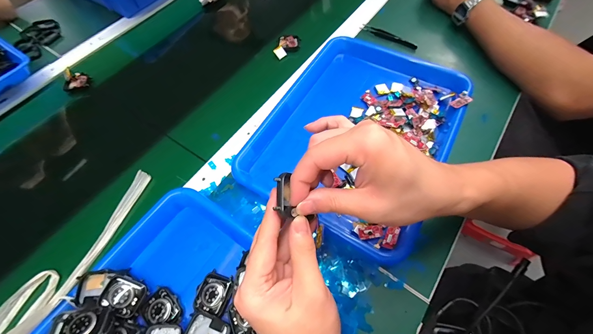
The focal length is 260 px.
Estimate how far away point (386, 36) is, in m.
0.501
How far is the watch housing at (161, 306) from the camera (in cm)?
28.9
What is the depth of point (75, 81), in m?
0.473
